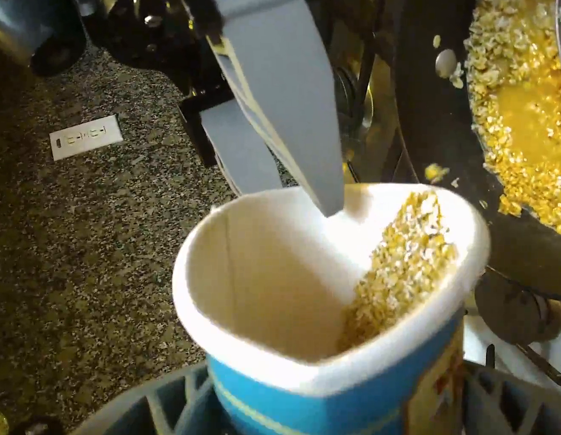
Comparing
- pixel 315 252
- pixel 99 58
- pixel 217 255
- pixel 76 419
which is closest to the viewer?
pixel 217 255

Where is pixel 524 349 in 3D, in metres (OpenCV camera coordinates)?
(0.199, 0.108, 0.304)

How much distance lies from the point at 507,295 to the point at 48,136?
2.393ft

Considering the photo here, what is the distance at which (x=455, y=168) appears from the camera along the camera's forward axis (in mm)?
204

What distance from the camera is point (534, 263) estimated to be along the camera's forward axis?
0.536ft

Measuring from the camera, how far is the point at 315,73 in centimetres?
11.7

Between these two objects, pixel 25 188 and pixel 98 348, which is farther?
pixel 25 188

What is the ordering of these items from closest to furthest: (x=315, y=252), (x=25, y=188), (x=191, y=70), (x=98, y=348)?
(x=315, y=252)
(x=191, y=70)
(x=98, y=348)
(x=25, y=188)

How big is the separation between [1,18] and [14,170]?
59.8cm

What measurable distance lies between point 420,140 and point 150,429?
17.4cm

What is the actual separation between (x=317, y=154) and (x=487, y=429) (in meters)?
0.085

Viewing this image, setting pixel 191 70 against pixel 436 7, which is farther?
pixel 191 70

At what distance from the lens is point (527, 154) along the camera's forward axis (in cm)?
18.8

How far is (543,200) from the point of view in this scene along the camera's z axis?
185 mm

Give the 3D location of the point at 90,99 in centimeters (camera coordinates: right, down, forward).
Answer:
(-34.5, -21.3, 77.1)

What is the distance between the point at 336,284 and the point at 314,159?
0.052m

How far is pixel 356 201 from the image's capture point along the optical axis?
0.462 ft

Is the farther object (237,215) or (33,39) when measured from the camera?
(33,39)

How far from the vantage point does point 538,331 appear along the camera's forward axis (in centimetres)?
28.7

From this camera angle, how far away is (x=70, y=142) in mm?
701

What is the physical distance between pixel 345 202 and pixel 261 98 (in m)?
0.047

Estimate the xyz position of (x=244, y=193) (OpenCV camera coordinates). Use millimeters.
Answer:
(-19, -12, 218)

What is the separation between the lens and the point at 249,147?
223mm
